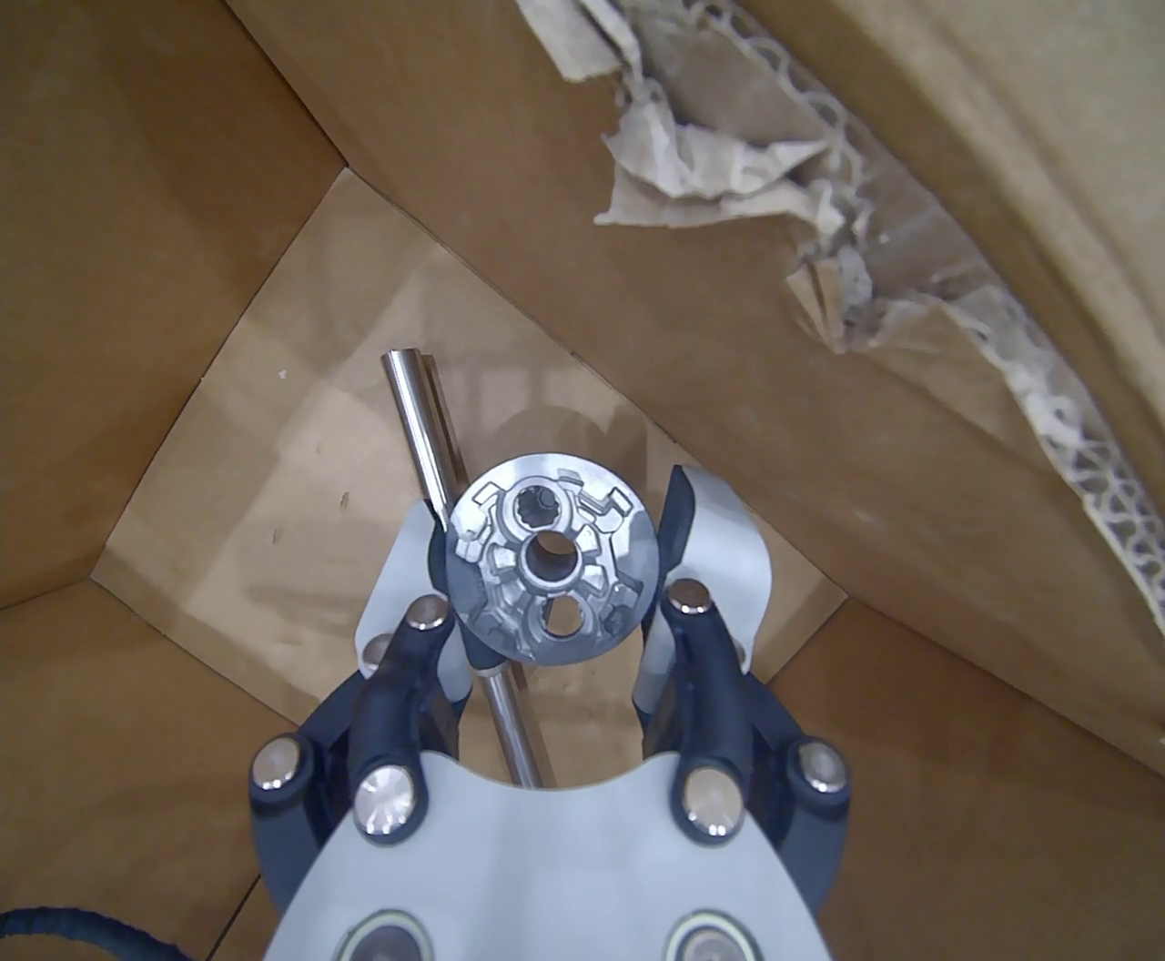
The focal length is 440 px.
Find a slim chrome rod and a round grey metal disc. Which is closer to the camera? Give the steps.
Slim chrome rod: at (414, 381), depth ≈ 16.8 cm
Round grey metal disc: at (528, 521), depth ≈ 10.8 cm
Depths: 10.8 < 16.8
Answer: round grey metal disc
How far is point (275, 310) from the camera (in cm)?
17.3
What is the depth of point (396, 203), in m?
0.17
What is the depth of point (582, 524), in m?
0.11
